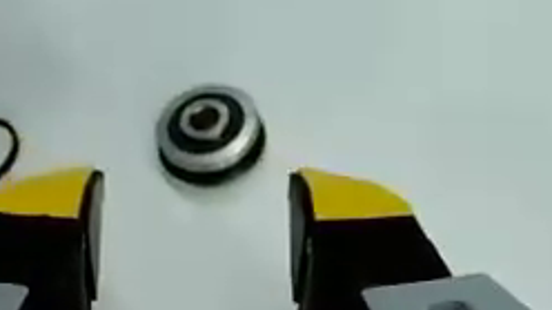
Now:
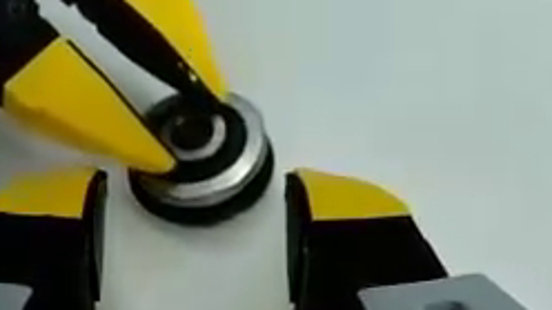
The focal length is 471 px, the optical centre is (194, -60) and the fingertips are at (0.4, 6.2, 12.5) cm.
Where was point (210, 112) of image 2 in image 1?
[213, 101]
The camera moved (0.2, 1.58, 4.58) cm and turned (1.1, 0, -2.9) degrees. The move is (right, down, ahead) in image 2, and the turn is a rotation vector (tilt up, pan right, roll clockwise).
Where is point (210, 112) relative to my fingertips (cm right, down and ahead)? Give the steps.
In image 1: (213, 101)
Lens distortion: small
Without the rotation = (213, 101) rotated by (-1.1, 0, 2.9) degrees = (205, 112)
Parallax in x = 205 - 210 = -5 px, too small to triangulate
Estimated depth ~ 13.3 cm
Right of the camera ~ 0.5 cm
Down from the camera ~ 5.1 cm
From the fingertips = (right, down, depth) - fingertips = (0.5, 5.1, 13.3) - (0.4, 6.2, 12.5) = (0.1, -1.1, 0.8) cm
Between the fingers? maybe
